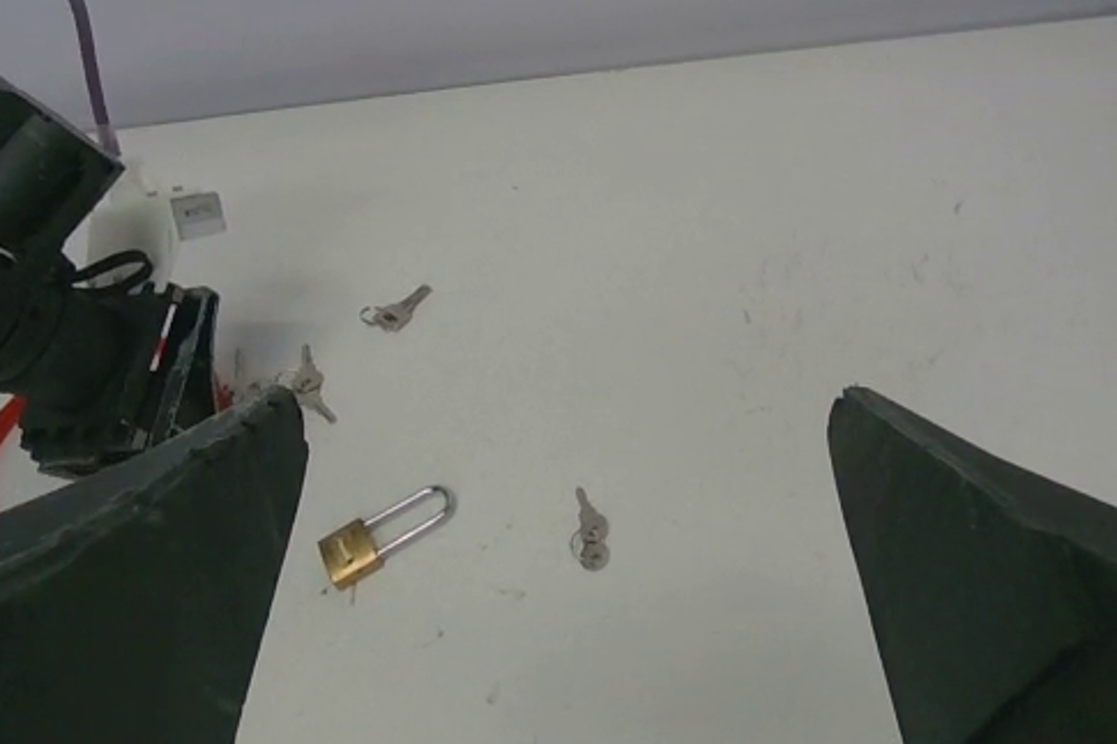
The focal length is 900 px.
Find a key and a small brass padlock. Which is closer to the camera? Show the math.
Key: at (392, 319), depth ≈ 58.7 cm
Small brass padlock: at (351, 553), depth ≈ 45.6 cm
Depths: 45.6 < 58.7
Answer: small brass padlock
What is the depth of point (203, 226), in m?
0.51
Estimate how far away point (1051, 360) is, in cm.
45.2
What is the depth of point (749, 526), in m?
0.43
